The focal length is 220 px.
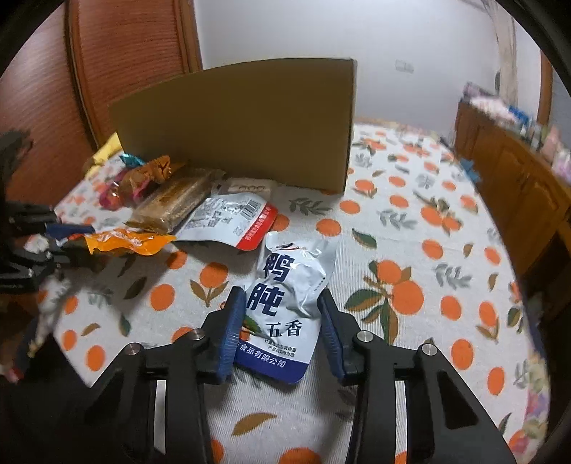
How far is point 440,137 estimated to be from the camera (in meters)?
1.09

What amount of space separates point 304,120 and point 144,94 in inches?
7.00

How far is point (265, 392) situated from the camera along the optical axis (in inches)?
3.62

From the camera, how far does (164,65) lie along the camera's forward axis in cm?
80.5

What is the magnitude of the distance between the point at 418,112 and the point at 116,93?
2.29 metres

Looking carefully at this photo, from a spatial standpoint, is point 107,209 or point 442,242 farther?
point 107,209

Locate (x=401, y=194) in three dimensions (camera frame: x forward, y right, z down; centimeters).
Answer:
(20.2, 11.8, -3.8)

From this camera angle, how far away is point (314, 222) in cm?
18.0

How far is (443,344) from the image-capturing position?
0.10m

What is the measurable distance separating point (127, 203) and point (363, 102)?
2.12 meters

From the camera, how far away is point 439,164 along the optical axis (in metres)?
0.25

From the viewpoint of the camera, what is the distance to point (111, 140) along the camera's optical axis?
0.55 metres

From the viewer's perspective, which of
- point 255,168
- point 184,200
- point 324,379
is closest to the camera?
point 324,379

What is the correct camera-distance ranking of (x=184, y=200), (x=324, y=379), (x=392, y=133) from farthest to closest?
(x=392, y=133) > (x=184, y=200) > (x=324, y=379)

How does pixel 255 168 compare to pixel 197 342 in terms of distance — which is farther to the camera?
pixel 255 168

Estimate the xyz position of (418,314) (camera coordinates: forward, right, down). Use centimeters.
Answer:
(11.5, 8.5, 5.1)

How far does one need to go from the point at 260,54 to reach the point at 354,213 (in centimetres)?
217.4

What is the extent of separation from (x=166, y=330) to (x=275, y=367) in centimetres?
7.5

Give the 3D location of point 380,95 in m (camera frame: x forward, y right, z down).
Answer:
(1.625, 0.879, -1.260)

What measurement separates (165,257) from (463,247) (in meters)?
0.25

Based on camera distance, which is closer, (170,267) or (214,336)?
(214,336)

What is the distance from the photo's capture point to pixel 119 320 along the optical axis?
0.12m

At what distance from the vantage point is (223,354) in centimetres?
6.9
